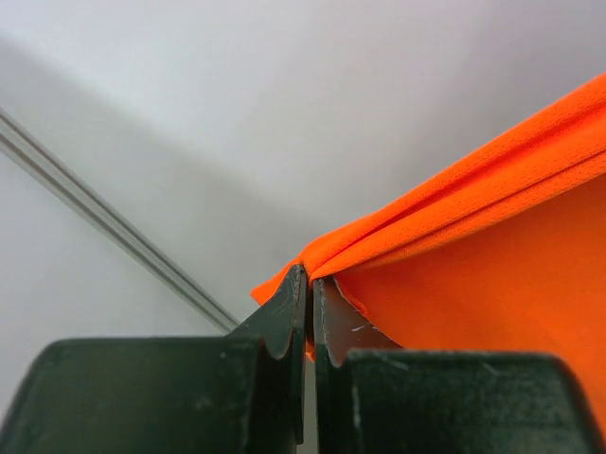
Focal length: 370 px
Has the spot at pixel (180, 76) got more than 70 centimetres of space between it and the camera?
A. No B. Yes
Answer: A
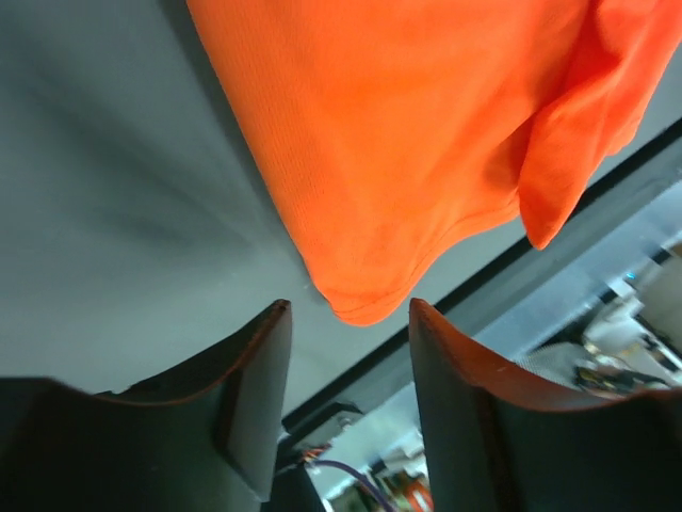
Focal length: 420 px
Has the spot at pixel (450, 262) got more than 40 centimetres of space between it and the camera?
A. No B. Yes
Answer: A
